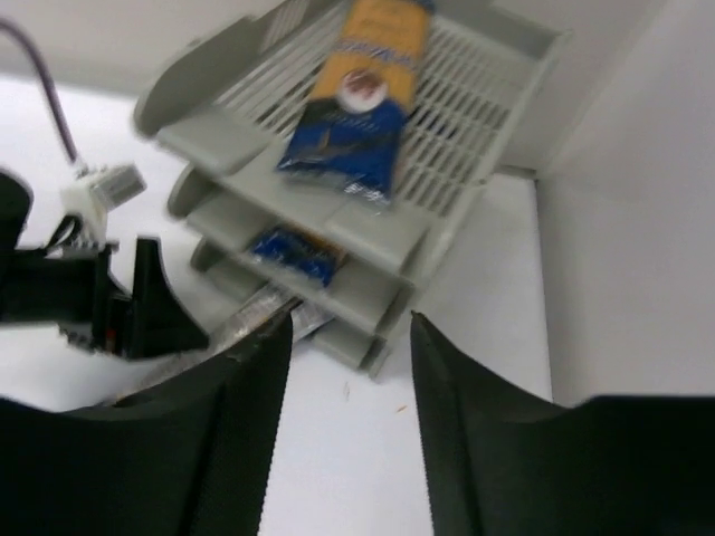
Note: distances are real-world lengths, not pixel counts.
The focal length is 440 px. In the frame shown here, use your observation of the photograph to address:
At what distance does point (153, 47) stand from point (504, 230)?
0.551 metres

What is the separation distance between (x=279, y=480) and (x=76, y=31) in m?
0.638

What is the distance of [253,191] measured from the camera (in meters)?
0.308

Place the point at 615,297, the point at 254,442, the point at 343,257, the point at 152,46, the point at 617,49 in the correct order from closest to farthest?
the point at 254,442 → the point at 343,257 → the point at 615,297 → the point at 617,49 → the point at 152,46

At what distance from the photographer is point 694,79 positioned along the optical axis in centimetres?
39.5

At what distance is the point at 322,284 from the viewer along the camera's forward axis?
0.376 metres

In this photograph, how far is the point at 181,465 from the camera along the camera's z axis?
2.46 inches

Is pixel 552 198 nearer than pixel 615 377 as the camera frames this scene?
No

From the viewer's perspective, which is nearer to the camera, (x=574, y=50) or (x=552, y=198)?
(x=574, y=50)

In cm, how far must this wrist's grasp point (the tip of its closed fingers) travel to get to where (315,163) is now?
18.2

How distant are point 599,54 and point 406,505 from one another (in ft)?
1.802

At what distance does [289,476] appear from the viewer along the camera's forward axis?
1.381ft

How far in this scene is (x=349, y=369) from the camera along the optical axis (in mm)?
483

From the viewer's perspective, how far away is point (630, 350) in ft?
1.377

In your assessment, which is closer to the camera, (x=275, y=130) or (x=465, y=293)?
(x=275, y=130)

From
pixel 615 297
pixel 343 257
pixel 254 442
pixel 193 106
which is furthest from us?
pixel 615 297

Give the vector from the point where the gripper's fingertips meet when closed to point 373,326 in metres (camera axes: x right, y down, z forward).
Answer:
(0.011, 0.033, 0.222)

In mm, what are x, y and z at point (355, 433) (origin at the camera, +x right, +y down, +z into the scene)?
(-12, 174, 450)

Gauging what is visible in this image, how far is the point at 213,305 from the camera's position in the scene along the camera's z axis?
0.497 meters

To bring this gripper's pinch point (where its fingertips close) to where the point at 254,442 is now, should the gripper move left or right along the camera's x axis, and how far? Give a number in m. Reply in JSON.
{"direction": "left", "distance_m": 0.020}

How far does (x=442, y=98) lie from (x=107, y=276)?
323 millimetres

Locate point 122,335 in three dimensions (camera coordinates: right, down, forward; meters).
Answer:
(-0.194, 0.056, 0.344)

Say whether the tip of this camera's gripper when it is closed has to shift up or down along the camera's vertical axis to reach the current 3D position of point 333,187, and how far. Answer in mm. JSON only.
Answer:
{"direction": "up", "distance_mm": 75}

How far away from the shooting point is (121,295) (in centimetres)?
34.6

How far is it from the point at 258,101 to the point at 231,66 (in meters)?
0.036

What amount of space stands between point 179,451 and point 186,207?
1.272 ft

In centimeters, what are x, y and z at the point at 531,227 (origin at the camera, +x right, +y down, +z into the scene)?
(23.6, -5.4, 63.0)
